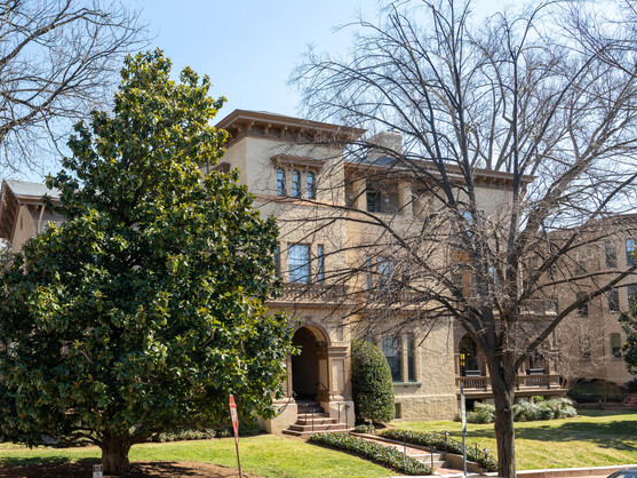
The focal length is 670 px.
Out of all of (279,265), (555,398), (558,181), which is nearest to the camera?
(558,181)

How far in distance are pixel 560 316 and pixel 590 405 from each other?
100ft

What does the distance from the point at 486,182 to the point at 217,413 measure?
74.9 feet

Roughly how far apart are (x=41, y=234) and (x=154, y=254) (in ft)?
7.51

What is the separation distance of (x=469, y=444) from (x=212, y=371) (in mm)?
11488

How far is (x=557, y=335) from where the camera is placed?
3474cm

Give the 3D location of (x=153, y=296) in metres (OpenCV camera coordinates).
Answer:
(-3.34, 1.17, 13.62)

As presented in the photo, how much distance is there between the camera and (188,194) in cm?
1550

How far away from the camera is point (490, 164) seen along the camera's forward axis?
2237 centimetres

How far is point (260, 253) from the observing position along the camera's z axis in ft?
52.1

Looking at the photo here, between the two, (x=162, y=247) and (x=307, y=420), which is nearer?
(x=162, y=247)

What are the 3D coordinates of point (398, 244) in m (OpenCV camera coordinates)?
(1.63, 0.10, 13.52)

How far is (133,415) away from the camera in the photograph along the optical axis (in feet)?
43.7

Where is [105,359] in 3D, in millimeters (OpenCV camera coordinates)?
(-4178, 2371, 13210)

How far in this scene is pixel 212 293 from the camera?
1465 centimetres

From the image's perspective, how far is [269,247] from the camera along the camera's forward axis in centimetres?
1618

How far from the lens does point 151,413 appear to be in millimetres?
13619

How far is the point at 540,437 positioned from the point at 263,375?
13811 millimetres

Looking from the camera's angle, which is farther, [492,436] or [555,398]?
[555,398]

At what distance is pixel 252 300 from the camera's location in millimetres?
15492

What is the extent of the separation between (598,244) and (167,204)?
31.2ft

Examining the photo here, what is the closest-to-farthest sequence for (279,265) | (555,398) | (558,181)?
(558,181), (279,265), (555,398)
